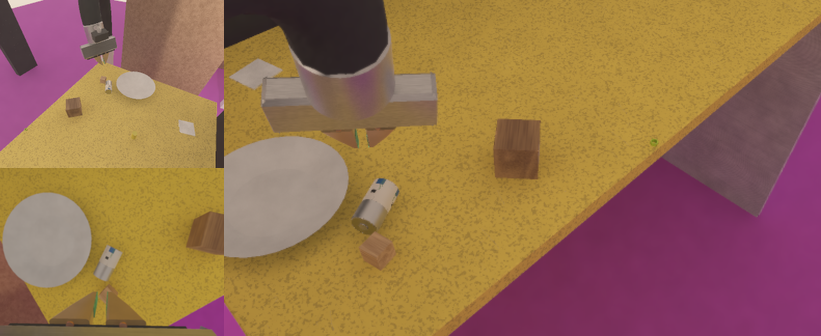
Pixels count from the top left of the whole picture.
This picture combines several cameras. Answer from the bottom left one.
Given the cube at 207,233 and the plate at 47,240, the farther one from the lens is the plate.
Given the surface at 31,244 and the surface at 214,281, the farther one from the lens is the surface at 31,244.
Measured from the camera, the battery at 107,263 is 24.4 centimeters away.
